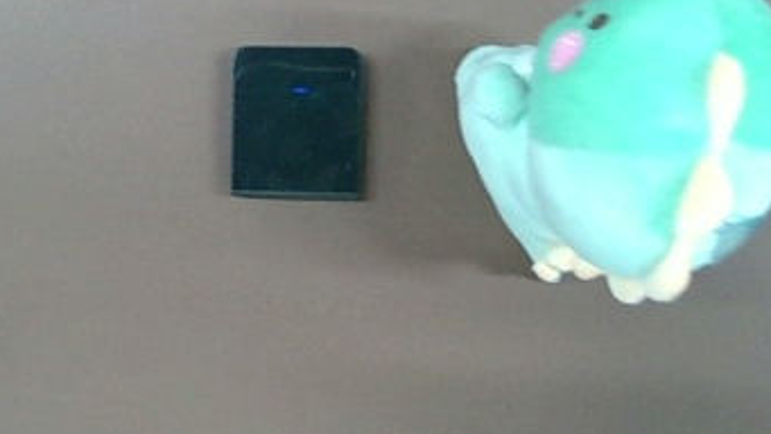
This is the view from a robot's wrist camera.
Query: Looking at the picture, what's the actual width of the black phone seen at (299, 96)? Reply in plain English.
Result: About 71 mm across.
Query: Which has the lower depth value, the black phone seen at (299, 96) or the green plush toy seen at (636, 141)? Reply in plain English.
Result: The green plush toy is nearer.
